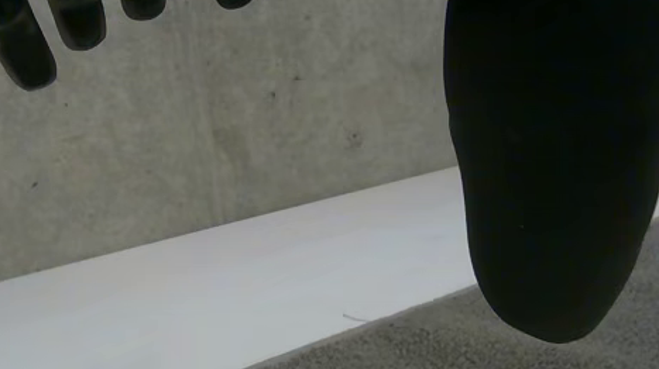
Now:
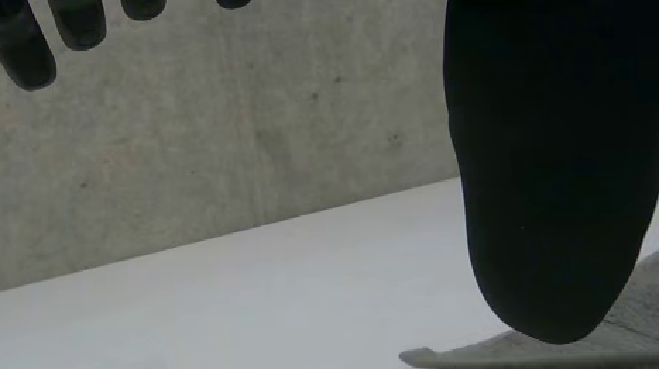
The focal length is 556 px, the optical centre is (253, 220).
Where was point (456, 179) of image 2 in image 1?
[415, 178]
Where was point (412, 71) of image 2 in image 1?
[371, 70]
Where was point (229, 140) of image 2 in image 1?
[185, 138]
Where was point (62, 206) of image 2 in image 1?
[12, 206]
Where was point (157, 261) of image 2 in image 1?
[111, 262]
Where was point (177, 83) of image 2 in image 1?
[131, 80]
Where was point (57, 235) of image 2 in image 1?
[6, 236]
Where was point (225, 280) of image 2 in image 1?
[178, 282]
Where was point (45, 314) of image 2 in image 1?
out of view
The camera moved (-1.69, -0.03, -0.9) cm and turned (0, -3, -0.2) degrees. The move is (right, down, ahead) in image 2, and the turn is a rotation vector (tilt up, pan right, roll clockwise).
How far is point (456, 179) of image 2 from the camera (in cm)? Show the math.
In image 1: (415, 178)
Lens distortion: small
Without the rotation = (415, 178) rotated by (0, 3, 0.2) degrees = (447, 178)
Parallax in x = 447 - 456 = -9 px, too small to triangulate
Estimated depth: about 80.8 cm
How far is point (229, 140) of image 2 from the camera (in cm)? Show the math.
In image 1: (185, 138)
Lens distortion: small
Without the rotation = (185, 138) rotated by (0, 3, 0.2) degrees = (215, 138)
Parallax in x = 215 - 229 = -14 px
Pixels from centre = 215 - 253 = -38 px
Depth = (focal length * move right - pixels from centre * move ahead) / parallax = (556 * (-1.69) - (-38) * (-0.9)) / (-14) = (-939.64 - 34.2) / (-14) = -973.84 / (-14) = 69.6 cm
